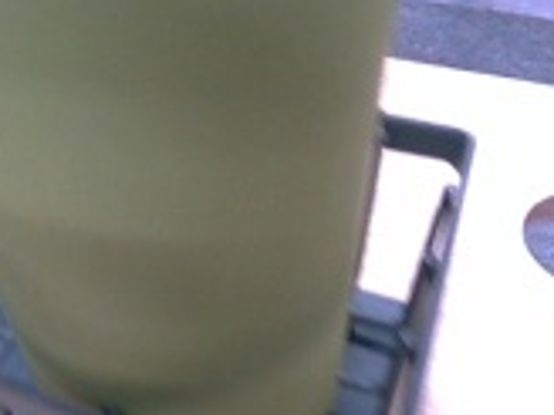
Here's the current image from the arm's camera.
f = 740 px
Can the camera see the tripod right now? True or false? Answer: false
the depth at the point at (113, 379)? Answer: 4.9 in
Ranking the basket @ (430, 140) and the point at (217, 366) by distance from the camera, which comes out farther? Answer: the basket @ (430, 140)
